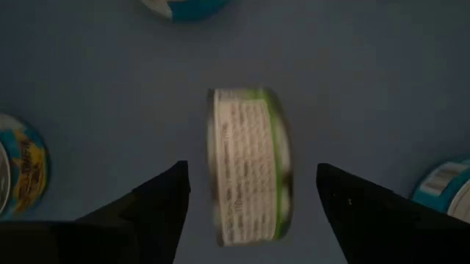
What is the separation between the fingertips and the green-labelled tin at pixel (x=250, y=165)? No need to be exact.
0.02 m

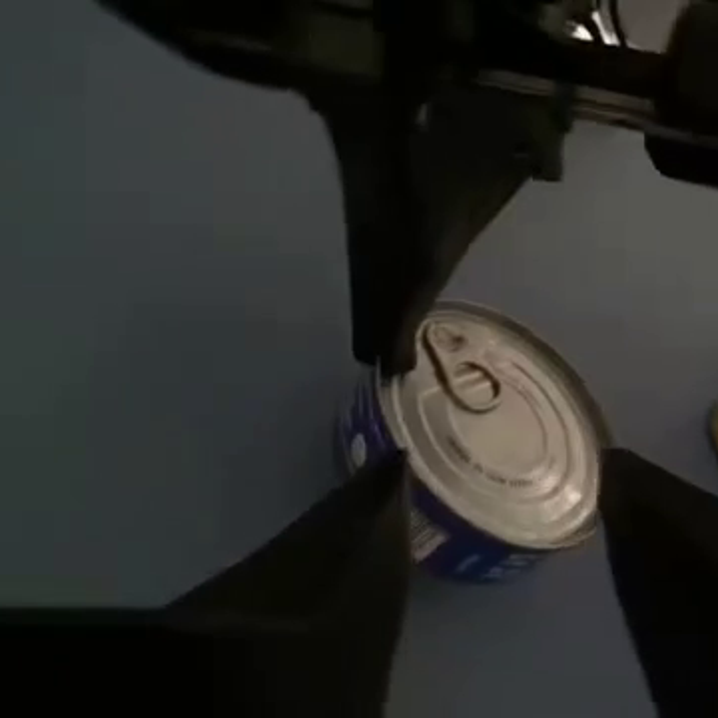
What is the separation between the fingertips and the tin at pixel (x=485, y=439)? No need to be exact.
0.08 m

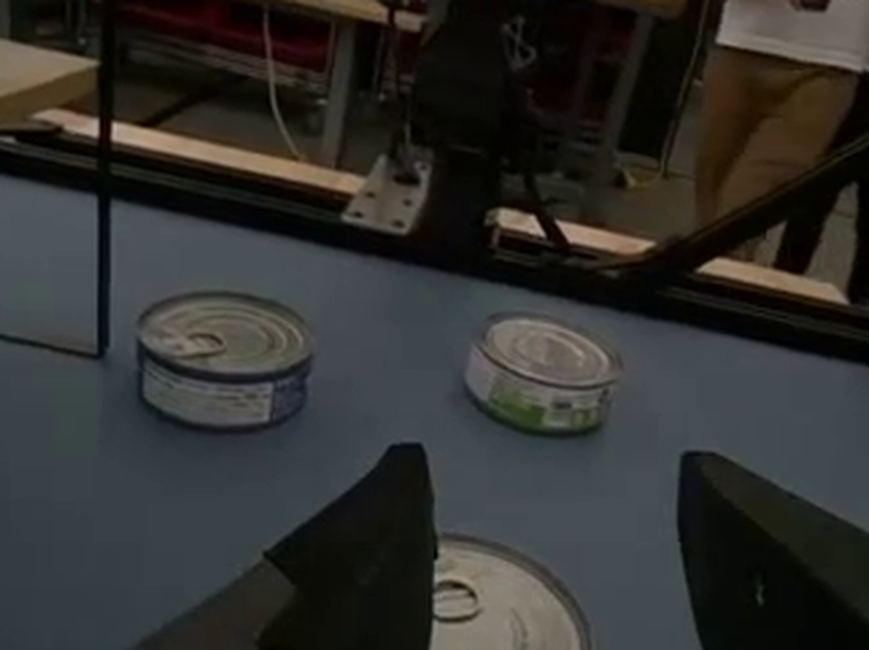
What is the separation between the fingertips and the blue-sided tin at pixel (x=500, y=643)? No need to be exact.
0.19 m

